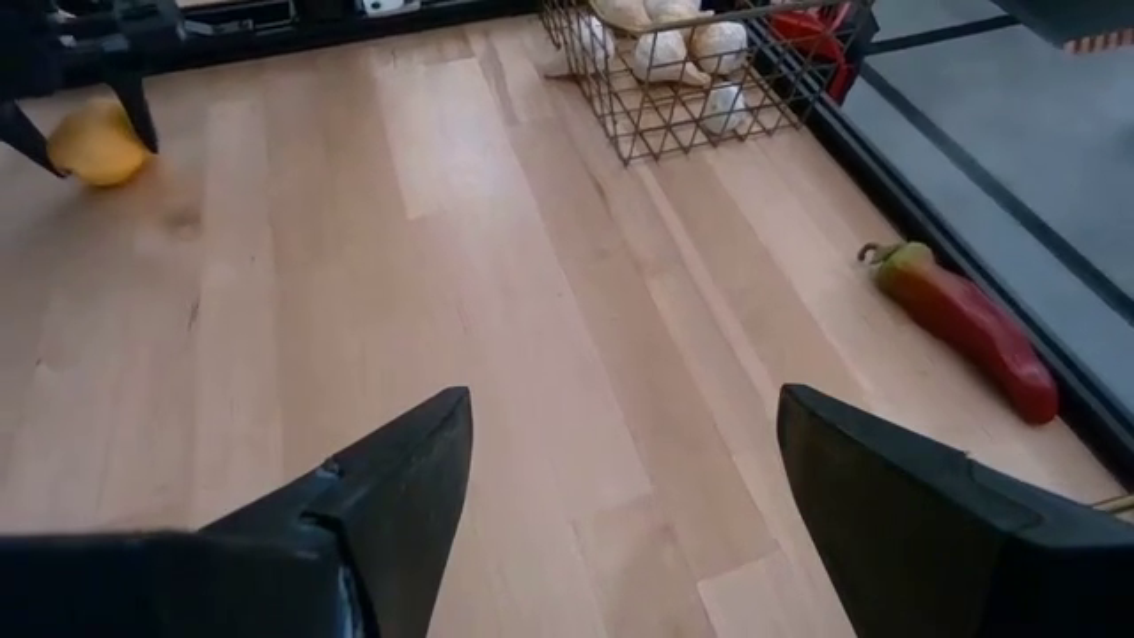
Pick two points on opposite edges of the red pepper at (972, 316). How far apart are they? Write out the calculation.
Real size ≈ 3.4 cm
Edge pixels: (948, 344), (988, 299)
Apparent size = sqrt((988 - 948)^2 + (344 - 299)^2) = 60 px
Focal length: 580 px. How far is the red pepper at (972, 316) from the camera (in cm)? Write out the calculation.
Distance = focal length * real size / apparent size = 580 * 3.4 / 60 = 32.9 cm
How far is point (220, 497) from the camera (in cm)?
29.9
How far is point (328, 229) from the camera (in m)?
0.407
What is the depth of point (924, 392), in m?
0.337
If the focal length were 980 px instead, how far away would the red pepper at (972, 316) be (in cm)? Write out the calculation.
Distance = focal length * real size / apparent size = 980 * 3.4 / 60 = 55.5 cm
